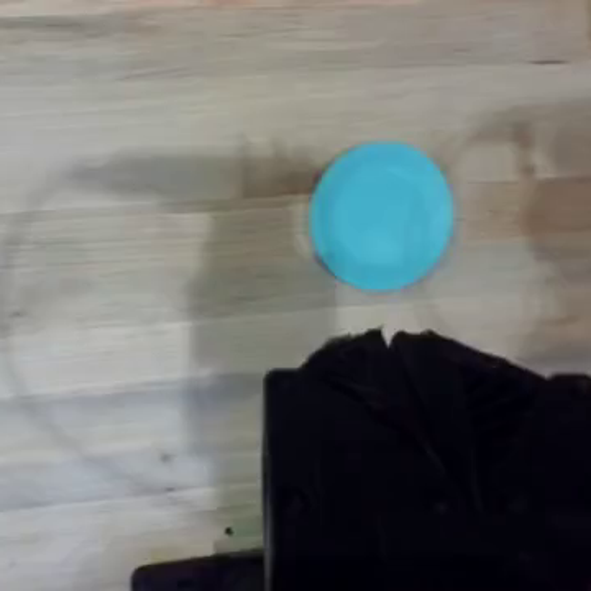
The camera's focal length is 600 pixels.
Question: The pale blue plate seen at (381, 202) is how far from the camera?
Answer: 46.9 centimetres or so.

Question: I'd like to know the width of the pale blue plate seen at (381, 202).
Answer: 11.5 centimetres or so.

